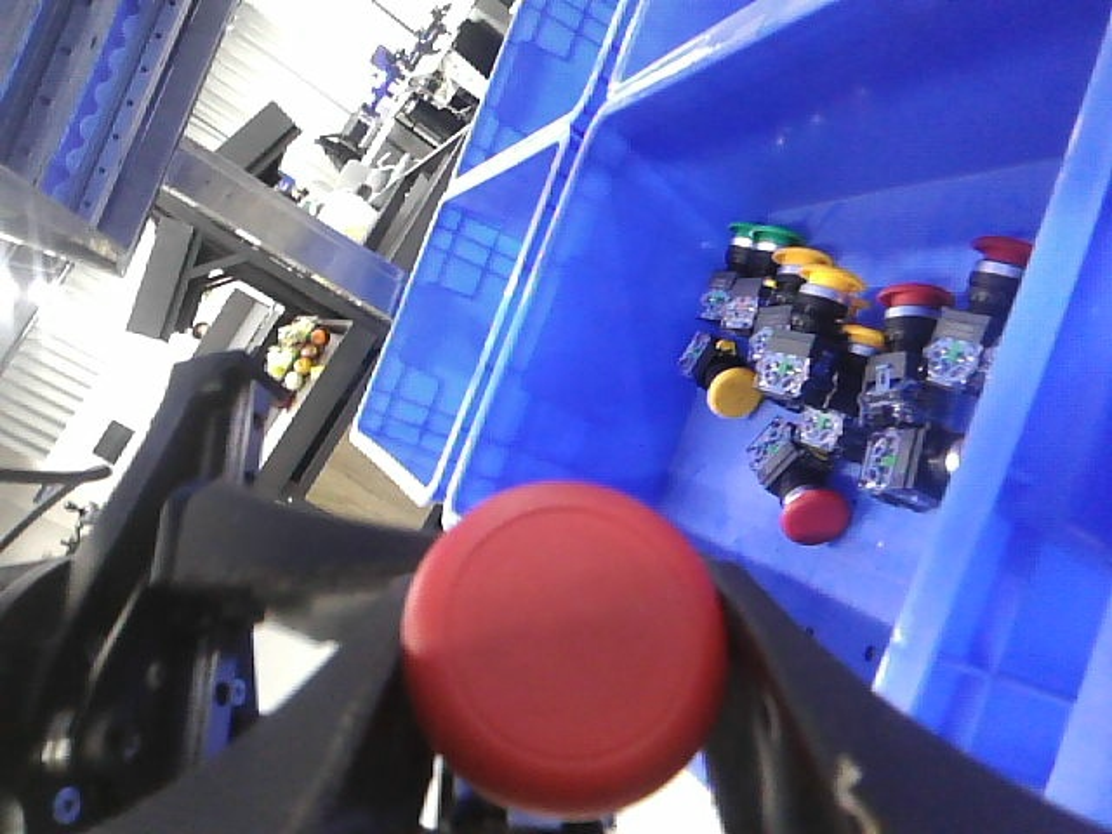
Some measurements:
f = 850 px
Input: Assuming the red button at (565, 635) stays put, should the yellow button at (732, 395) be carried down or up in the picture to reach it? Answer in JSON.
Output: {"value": "down"}
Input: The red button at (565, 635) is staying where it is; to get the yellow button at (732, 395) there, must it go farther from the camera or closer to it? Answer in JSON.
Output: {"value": "closer"}
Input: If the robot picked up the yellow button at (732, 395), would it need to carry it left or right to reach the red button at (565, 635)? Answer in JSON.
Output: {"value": "left"}
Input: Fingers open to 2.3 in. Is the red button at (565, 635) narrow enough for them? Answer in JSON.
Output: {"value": true}
